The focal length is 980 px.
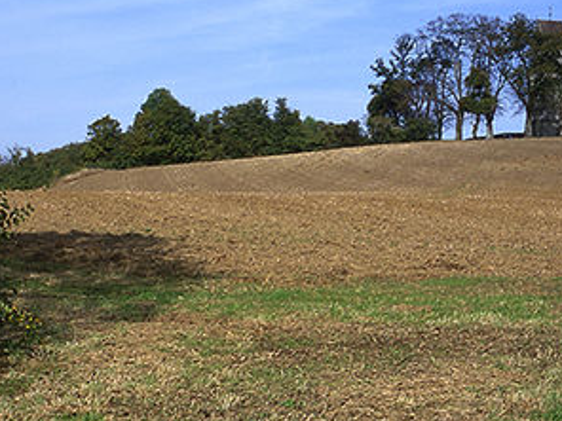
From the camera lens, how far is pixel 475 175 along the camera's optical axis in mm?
44046

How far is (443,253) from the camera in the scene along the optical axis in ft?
60.5

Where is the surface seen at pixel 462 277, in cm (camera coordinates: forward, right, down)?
(1555, 273, 103)

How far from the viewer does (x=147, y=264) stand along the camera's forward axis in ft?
53.2

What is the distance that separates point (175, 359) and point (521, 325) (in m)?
4.21

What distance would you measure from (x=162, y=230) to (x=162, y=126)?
168 feet

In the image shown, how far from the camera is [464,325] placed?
36.1 feet

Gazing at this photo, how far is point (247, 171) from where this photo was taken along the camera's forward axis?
49.2m

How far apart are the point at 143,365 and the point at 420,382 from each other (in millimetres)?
2357

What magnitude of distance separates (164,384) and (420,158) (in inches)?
1759

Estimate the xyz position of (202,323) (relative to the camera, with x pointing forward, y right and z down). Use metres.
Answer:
(10.79, -0.89, 1.24)

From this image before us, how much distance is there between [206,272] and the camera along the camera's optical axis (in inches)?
615

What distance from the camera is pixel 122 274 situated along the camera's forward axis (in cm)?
1526

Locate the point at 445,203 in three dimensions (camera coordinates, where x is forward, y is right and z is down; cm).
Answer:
(2868, 458, -19)

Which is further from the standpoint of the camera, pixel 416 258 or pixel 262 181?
pixel 262 181

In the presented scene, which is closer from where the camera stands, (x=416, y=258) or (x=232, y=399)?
(x=232, y=399)

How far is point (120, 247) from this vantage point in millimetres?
18125

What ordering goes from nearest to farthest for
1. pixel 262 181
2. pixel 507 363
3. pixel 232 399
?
pixel 232 399, pixel 507 363, pixel 262 181

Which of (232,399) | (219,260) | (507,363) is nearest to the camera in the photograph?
(232,399)

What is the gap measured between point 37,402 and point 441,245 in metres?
13.3

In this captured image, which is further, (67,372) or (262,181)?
(262,181)

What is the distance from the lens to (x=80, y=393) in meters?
7.49

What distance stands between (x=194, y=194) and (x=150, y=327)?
19.4 meters
